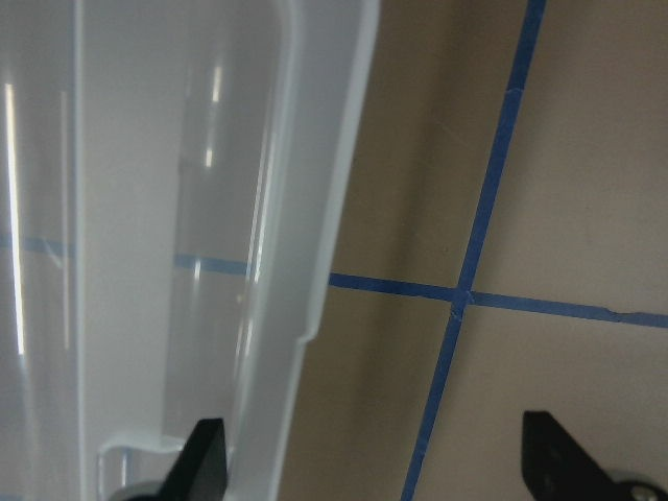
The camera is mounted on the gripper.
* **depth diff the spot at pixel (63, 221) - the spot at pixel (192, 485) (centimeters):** 20.4
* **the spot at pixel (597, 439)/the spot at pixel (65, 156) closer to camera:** spot at pixel (65, 156)
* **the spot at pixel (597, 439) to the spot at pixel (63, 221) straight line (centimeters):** 42.6
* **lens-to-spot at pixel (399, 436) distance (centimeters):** 38.2
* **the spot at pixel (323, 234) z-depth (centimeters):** 32.0
